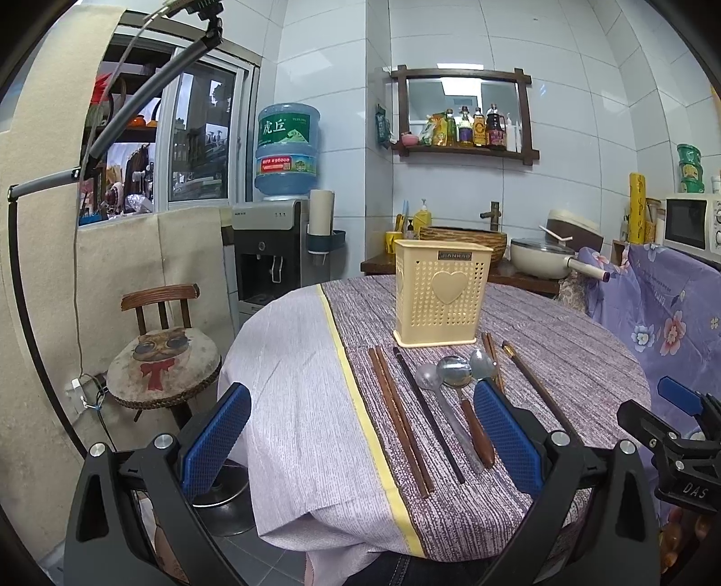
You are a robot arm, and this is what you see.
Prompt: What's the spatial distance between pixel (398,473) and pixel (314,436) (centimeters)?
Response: 8.7 centimeters.

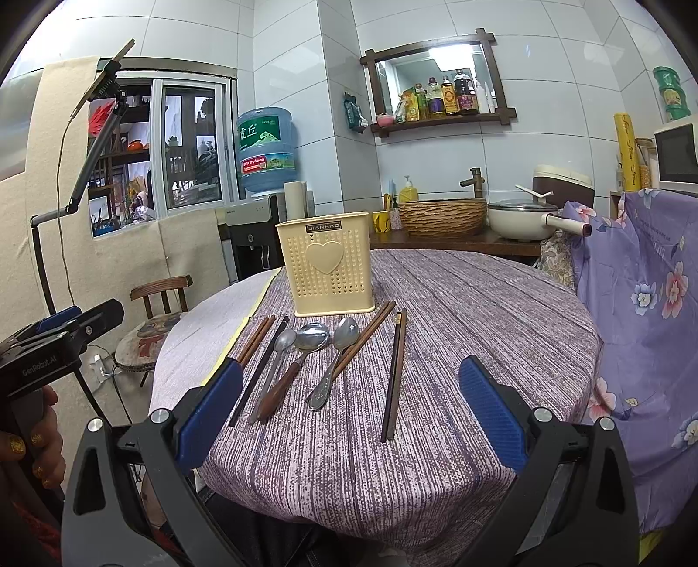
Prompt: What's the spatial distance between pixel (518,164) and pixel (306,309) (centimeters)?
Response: 122.2 centimeters.

